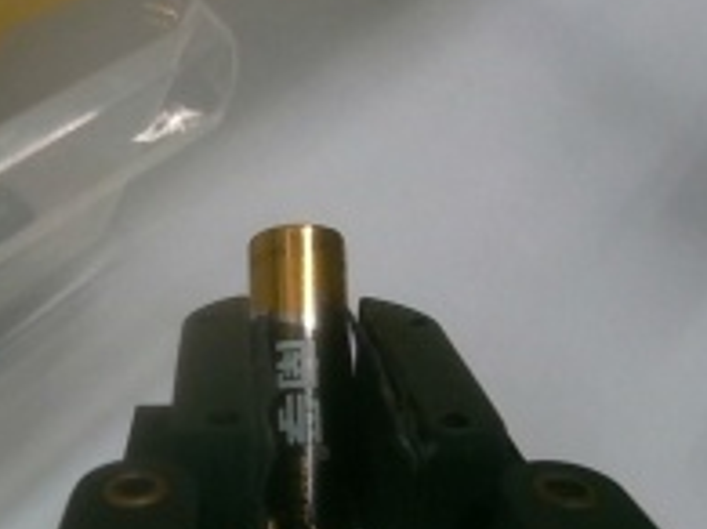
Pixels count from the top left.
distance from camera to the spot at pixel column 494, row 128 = 31 centimeters
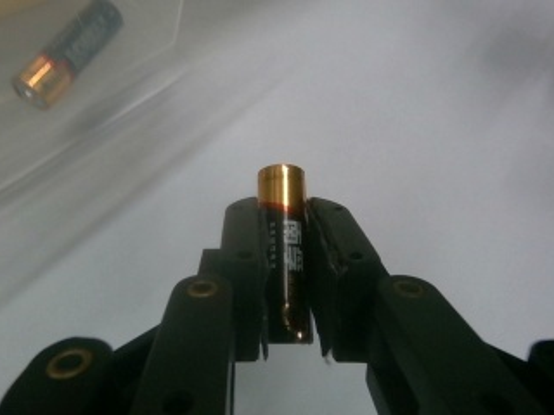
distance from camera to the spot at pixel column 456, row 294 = 20 centimeters
